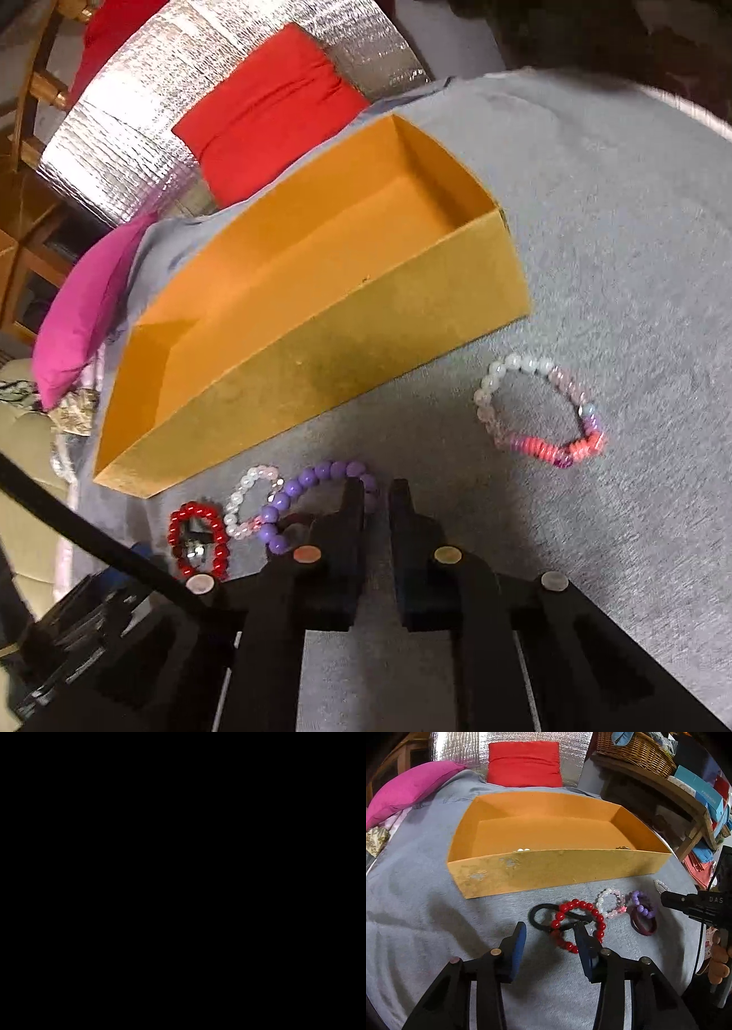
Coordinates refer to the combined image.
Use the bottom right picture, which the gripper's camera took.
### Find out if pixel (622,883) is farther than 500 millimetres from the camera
No.

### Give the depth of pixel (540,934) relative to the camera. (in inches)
5.6

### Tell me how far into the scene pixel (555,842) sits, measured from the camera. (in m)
0.231

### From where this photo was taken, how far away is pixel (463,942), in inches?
4.8

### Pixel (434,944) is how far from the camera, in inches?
4.3

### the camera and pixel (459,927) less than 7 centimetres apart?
No.

